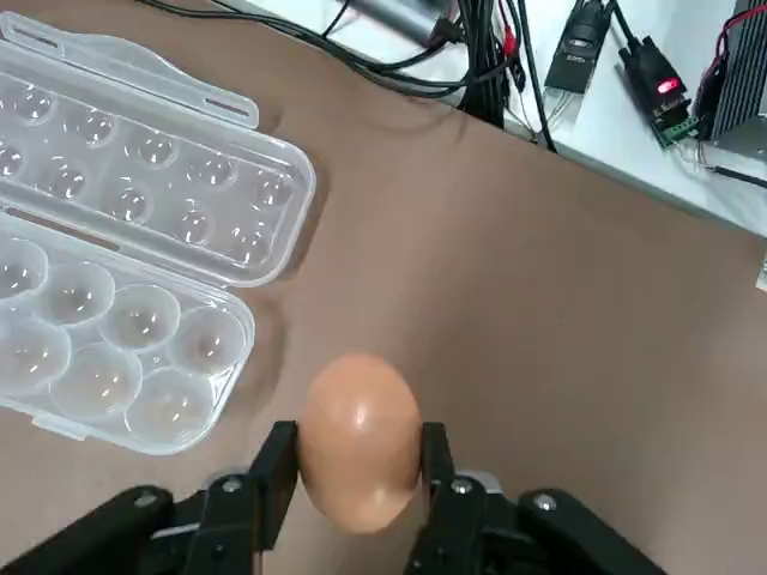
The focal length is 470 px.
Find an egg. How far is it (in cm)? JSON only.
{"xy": [361, 419], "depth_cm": 14.4}
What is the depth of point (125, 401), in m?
0.297
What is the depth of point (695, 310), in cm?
36.1
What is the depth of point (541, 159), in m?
0.366
